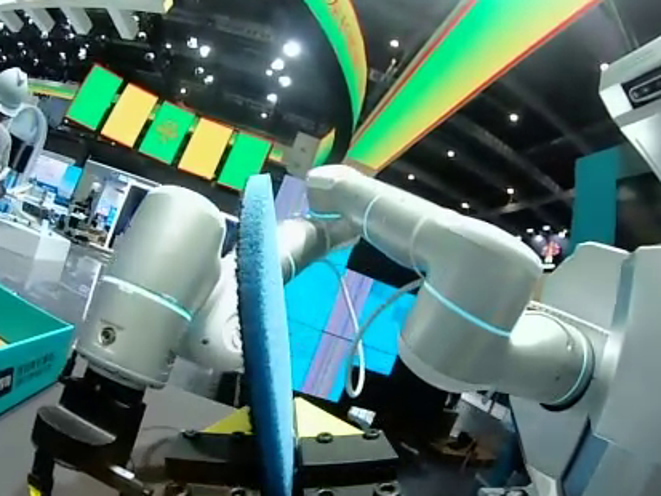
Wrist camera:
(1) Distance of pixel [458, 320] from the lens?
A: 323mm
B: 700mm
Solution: A: 323mm
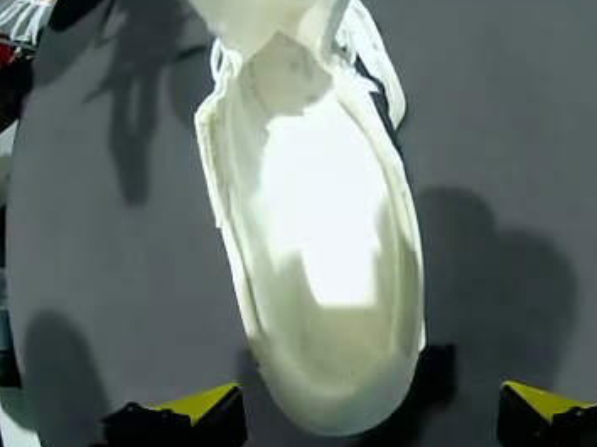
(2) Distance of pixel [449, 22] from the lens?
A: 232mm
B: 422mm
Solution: A: 232mm
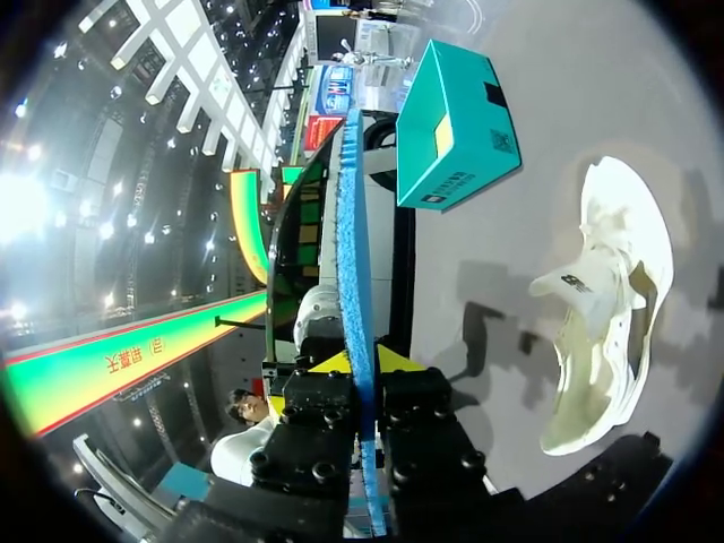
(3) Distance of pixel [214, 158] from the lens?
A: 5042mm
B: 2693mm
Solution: A: 5042mm
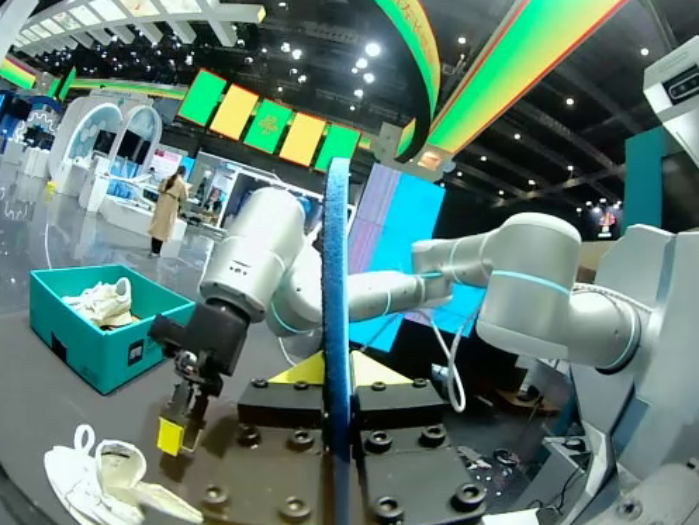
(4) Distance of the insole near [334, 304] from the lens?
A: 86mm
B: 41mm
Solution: A: 86mm
